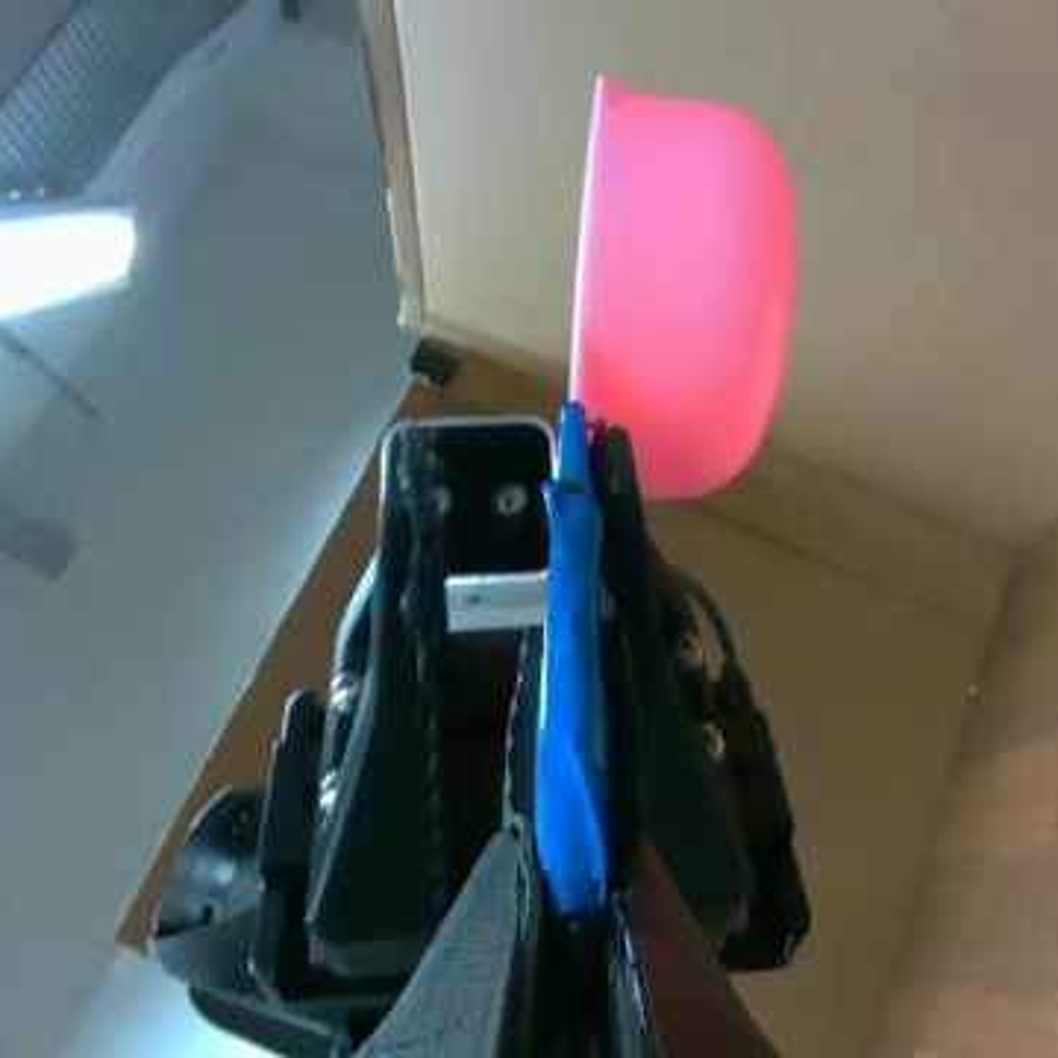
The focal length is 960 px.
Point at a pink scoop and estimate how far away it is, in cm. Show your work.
Pixel: (686, 230)
Edge pixels: (667, 493), (700, 101)
Apparent span = √((700 − 667)² + (493 − 101)²) = 393 px
Real span ≈ 6.0 cm
Distance = focal length × real span / apparent span = 960 × 6.0 / 393 = 14.7 cm
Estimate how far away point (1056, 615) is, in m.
0.92
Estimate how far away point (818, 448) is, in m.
1.09
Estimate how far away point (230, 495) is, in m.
2.51
